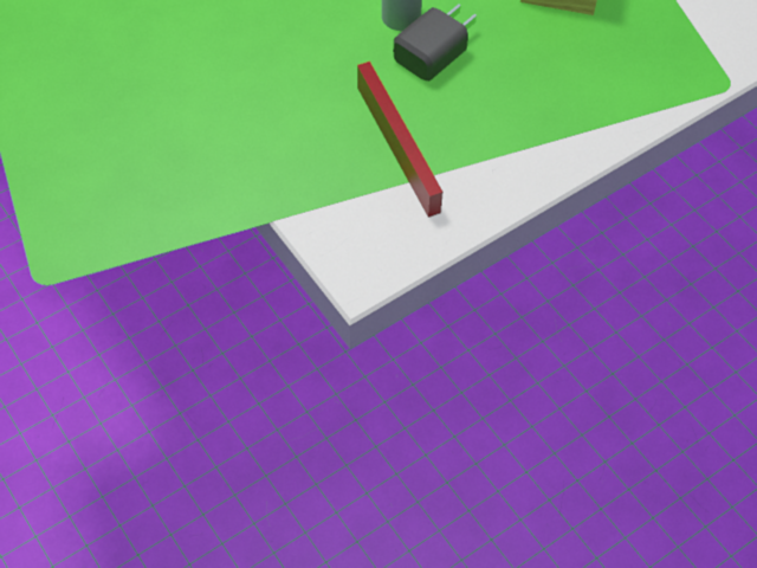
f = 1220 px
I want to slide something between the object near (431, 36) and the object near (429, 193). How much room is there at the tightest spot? 2.2 centimeters
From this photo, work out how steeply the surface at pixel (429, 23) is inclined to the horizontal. 1°
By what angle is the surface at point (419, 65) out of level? 89°
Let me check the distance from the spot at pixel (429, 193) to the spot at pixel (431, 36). 11.6 centimeters
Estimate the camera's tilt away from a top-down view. 32°
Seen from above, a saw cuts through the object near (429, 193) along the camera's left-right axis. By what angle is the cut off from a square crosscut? 24°
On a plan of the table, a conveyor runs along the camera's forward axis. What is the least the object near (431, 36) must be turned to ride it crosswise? 48°
